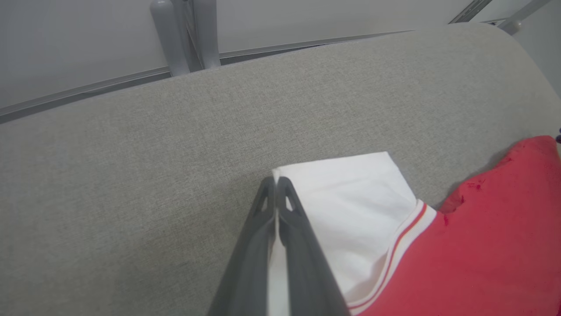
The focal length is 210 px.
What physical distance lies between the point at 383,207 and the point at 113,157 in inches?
7.52

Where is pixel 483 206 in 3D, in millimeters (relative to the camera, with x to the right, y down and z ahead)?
(195, 37, 199)

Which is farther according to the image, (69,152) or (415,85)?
(415,85)

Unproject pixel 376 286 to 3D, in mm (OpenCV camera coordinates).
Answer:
(66, 82, 147)

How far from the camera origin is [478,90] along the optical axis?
0.29 meters

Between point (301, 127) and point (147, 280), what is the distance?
14.5 cm

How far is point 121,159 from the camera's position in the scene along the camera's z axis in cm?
13.2

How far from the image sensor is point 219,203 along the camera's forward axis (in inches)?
5.40

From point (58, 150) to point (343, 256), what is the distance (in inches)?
7.71

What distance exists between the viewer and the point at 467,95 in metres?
0.28

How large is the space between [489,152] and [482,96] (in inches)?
3.96

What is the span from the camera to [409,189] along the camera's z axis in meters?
0.18

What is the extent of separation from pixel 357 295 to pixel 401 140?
0.473 ft

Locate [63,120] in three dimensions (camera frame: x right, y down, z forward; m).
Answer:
(-0.142, -0.031, 0.133)

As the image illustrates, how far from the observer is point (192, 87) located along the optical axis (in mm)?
167

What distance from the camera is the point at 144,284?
0.11 metres

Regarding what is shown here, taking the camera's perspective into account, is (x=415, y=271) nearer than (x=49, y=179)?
No

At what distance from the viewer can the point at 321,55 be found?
22.4 cm

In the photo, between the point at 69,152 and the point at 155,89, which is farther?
the point at 155,89

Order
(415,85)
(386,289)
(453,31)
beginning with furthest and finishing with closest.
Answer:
1. (453,31)
2. (415,85)
3. (386,289)

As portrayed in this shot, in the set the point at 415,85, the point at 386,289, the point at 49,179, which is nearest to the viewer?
the point at 49,179

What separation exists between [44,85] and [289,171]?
48.2 cm

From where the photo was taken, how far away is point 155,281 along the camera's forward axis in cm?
11.3
